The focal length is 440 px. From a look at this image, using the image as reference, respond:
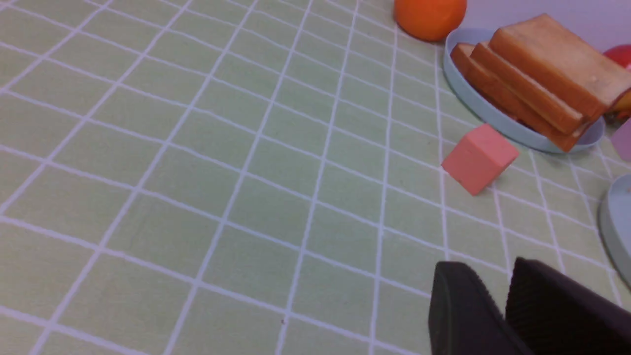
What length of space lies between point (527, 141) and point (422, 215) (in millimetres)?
163

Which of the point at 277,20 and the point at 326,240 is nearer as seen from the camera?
the point at 326,240

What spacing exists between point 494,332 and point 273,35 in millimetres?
389

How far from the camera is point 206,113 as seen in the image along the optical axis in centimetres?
33.3

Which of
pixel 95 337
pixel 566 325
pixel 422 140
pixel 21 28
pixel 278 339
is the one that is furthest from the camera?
pixel 422 140

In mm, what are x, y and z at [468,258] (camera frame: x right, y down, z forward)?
(107, 54, 318)

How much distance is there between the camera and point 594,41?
0.535 metres

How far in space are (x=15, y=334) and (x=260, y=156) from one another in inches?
7.06

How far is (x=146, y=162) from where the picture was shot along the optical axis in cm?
27.9

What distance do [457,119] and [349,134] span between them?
130mm

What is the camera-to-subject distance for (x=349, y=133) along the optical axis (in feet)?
1.200

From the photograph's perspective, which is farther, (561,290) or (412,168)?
(412,168)

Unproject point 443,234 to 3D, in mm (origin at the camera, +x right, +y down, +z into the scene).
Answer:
(91, 38, 325)

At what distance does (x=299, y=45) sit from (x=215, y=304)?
0.893ft

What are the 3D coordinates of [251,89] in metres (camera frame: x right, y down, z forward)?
(-0.055, -0.077, 0.364)

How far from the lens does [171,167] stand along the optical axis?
28.7 cm

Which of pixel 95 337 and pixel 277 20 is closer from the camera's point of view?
pixel 95 337

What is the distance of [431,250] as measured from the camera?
31.2 cm

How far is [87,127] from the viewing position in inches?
10.75

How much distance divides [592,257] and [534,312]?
304mm

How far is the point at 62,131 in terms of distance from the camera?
0.856ft

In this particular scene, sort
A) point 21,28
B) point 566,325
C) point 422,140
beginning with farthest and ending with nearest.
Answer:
point 422,140 > point 21,28 > point 566,325

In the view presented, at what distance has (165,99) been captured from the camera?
0.326 metres
